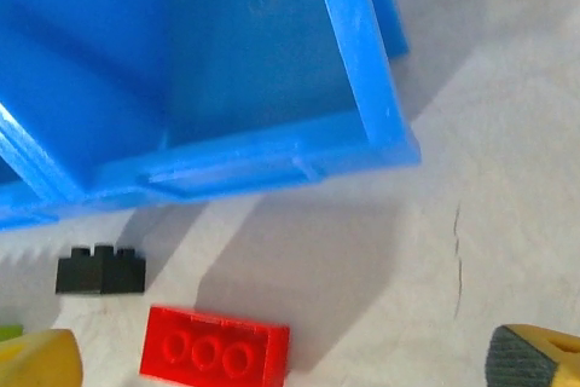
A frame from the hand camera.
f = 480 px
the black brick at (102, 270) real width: 24 millimeters
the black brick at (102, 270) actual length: 43 millimeters
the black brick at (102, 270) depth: 229 millimeters
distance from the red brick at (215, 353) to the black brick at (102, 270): 71 millimeters
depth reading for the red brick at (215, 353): 202 millimeters
